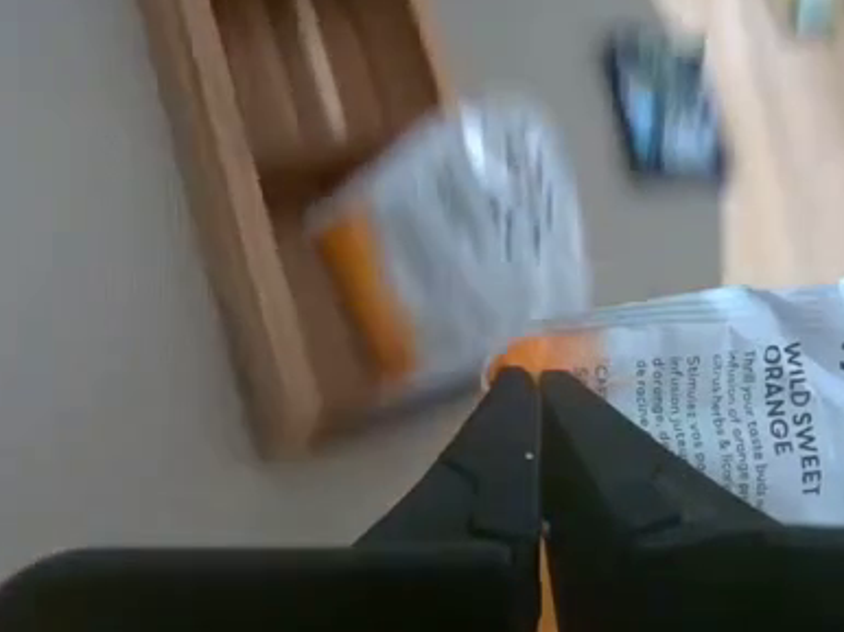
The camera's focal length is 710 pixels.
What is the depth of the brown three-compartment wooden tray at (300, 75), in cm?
22.4
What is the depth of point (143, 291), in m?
0.212
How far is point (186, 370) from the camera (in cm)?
21.2
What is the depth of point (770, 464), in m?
0.113
